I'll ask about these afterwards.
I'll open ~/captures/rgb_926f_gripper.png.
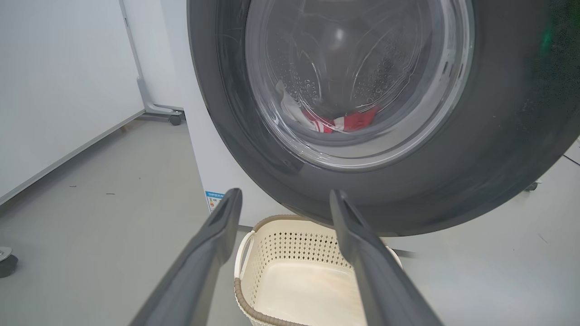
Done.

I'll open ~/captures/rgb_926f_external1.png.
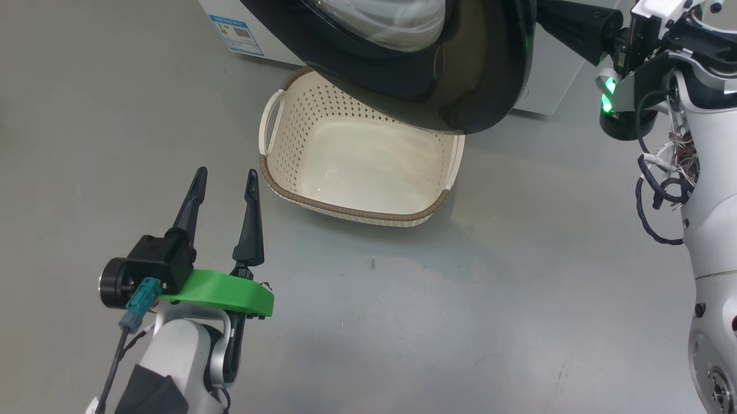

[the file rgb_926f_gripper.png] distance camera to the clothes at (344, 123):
45.1 cm
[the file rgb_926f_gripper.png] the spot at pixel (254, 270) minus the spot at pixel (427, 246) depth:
-16.3 cm
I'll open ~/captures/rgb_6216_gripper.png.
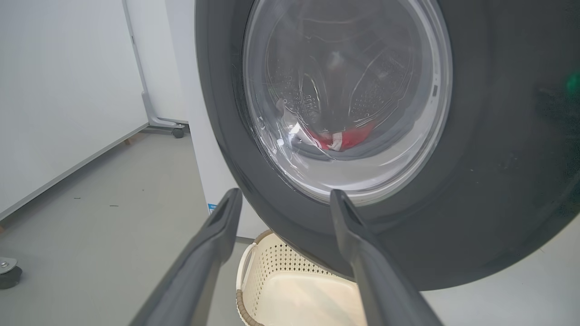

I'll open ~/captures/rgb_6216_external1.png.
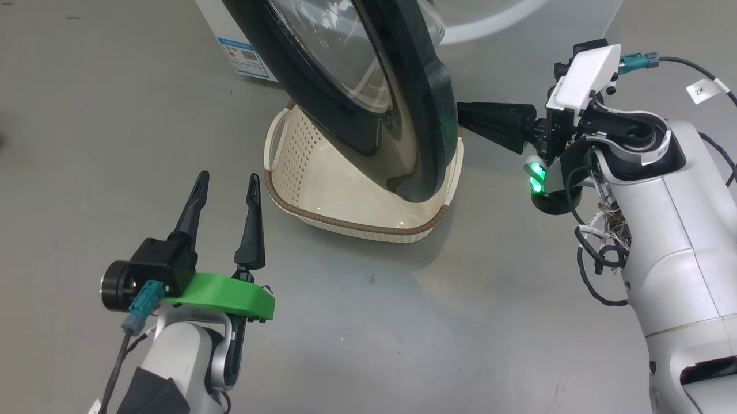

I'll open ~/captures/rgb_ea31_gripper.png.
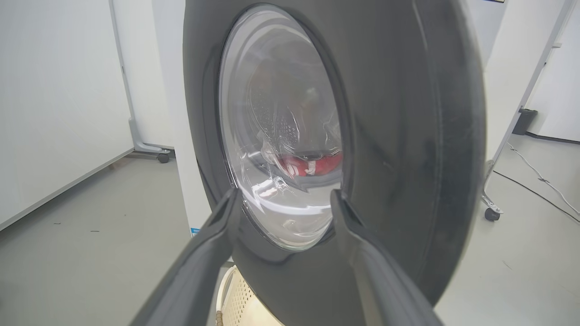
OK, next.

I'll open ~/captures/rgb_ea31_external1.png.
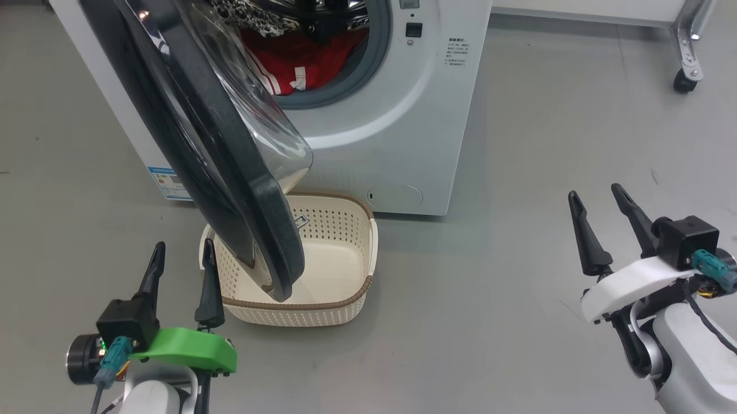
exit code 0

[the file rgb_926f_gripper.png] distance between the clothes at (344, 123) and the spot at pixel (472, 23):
23.7 cm
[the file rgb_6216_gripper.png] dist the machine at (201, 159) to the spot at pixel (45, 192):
81.8 cm
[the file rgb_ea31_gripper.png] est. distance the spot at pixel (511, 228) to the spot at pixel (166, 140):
175.9 cm
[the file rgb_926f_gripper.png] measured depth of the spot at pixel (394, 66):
37.1 cm
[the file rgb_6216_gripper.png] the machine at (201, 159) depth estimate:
50.9 cm
